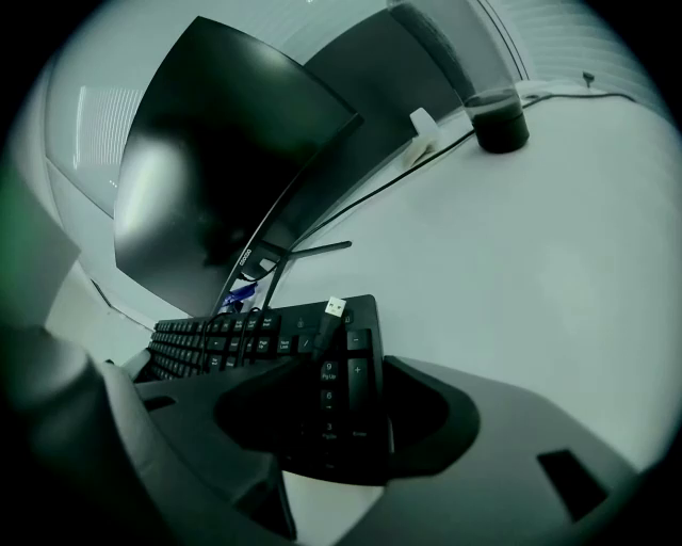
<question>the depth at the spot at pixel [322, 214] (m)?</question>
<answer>0.373 meters.</answer>
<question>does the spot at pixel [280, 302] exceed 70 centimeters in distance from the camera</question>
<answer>No.</answer>
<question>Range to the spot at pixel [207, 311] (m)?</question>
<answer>0.360 meters.</answer>
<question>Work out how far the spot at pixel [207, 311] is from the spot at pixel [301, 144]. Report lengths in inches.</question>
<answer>18.0 inches.</answer>
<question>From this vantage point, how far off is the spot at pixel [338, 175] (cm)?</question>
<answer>30.2 centimeters.</answer>
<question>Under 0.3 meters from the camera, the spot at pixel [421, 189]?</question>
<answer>Yes.</answer>
